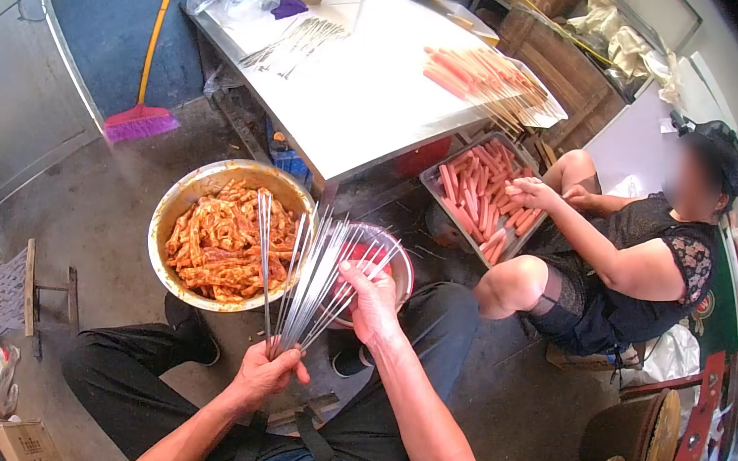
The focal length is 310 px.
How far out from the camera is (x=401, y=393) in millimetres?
359

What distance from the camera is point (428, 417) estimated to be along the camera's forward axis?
0.336 metres

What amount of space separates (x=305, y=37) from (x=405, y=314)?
24.20 inches

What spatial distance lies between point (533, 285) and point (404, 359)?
32.7 cm

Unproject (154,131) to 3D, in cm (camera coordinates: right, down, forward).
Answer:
(-76.8, -39.5, 87.7)

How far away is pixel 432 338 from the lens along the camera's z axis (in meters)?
0.414

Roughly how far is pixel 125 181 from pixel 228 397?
0.917 m

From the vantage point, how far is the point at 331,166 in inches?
17.74

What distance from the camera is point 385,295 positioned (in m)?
0.405

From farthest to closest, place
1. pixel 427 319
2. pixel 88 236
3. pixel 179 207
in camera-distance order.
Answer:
pixel 88 236 → pixel 179 207 → pixel 427 319

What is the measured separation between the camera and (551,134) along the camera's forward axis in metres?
1.218

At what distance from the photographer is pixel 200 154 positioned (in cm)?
92.8

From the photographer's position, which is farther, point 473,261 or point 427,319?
point 473,261

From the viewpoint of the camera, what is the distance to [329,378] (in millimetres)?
756

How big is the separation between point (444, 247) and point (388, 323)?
668mm

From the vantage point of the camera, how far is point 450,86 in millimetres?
614

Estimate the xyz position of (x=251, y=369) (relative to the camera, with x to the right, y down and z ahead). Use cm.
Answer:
(-15.3, 18.4, 35.1)

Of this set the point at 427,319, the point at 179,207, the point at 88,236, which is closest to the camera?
the point at 427,319

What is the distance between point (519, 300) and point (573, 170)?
0.593 m

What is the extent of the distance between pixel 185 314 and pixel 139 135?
707mm

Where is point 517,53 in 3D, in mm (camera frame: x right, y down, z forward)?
(768, -893, 1206)

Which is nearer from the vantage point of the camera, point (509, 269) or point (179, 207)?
point (179, 207)
